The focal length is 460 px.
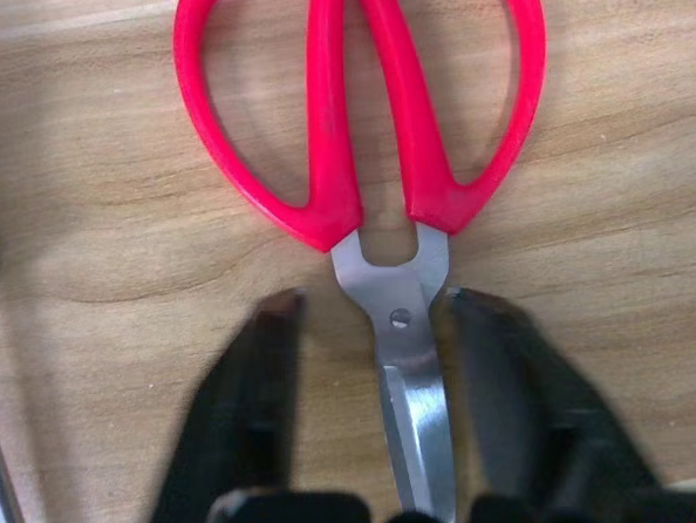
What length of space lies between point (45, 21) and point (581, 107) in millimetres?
137

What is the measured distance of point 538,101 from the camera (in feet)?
0.365

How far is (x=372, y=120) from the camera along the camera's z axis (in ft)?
0.370

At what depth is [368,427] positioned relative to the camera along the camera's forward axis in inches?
4.12

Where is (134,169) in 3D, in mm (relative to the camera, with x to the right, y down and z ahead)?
(-52, -22, 111)

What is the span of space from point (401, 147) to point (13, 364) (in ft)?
0.342

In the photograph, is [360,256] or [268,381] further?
[360,256]

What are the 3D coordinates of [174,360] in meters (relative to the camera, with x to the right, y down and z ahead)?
(-0.040, 0.023, 0.106)

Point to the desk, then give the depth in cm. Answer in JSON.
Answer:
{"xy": [577, 333], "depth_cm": 10.8}

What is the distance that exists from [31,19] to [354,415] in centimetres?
12.8

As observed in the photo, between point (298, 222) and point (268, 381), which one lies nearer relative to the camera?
point (268, 381)

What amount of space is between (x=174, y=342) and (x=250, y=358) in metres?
0.033

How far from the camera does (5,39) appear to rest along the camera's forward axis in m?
0.115

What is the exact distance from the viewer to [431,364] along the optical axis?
0.333 feet

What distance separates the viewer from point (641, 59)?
4.59 inches

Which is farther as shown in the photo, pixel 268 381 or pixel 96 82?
pixel 96 82

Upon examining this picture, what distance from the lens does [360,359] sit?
106 millimetres

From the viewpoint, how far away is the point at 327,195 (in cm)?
10.4
